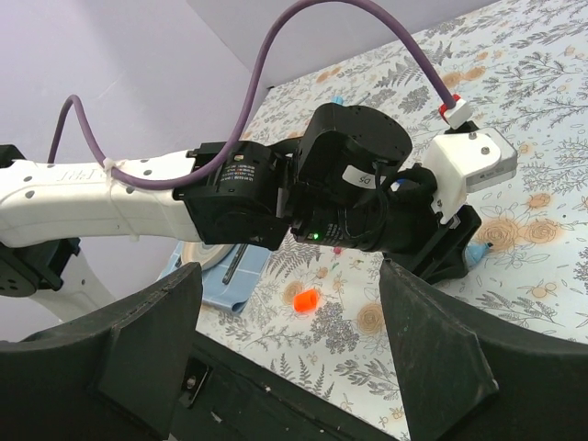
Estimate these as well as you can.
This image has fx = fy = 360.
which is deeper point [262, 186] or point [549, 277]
point [549, 277]
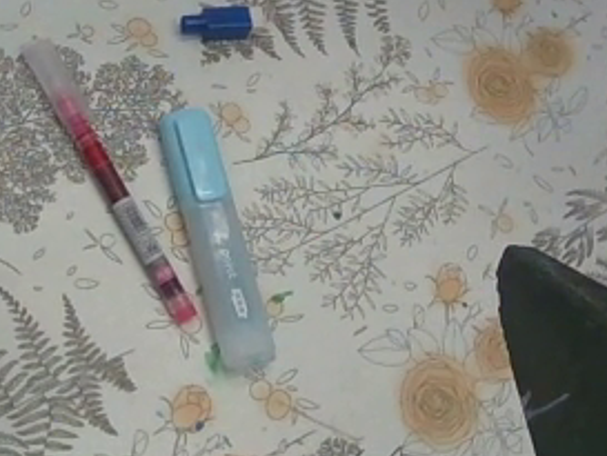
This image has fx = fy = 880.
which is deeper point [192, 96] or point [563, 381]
point [192, 96]
